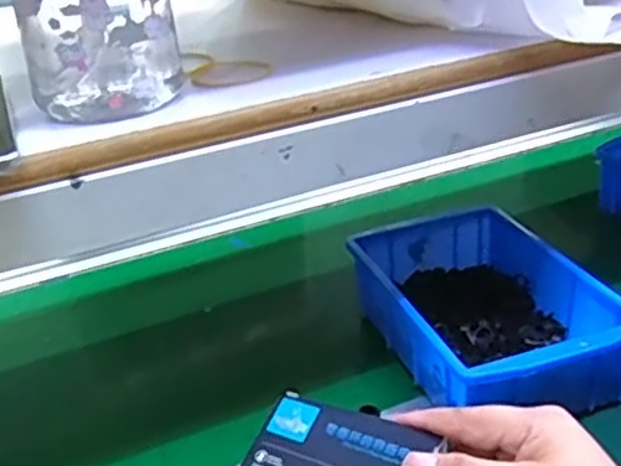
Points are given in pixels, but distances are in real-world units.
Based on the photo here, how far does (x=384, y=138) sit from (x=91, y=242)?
17.1cm

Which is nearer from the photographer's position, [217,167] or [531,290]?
[217,167]

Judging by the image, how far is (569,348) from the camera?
0.473 metres

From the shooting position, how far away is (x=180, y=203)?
394mm

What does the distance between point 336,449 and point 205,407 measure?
55.0 centimetres

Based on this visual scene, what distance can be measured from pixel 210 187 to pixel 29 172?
90 millimetres

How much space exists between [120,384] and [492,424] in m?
0.605

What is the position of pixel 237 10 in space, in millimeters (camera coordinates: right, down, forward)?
(-59, -180, 624)

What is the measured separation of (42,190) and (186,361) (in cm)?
57.5

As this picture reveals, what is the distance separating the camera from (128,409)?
35.22 inches

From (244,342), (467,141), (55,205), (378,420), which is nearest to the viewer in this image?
(55,205)

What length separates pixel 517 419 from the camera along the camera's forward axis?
1.213 feet

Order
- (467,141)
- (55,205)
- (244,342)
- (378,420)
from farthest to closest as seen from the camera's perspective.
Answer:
(244,342), (467,141), (378,420), (55,205)

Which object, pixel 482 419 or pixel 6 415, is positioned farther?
pixel 6 415

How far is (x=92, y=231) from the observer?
38.0 centimetres

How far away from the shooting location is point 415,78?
1.409ft

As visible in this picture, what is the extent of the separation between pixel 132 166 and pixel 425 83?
17.0 cm

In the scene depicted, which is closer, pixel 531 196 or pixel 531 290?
pixel 531 290

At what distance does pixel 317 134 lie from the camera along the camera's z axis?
0.414 meters

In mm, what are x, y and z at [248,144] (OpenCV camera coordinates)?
(-32, -46, 403)

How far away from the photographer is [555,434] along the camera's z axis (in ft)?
1.177

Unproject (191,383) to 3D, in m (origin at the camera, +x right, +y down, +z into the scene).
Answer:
(-0.142, 0.180, 0.918)

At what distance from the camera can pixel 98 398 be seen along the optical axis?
88.1cm
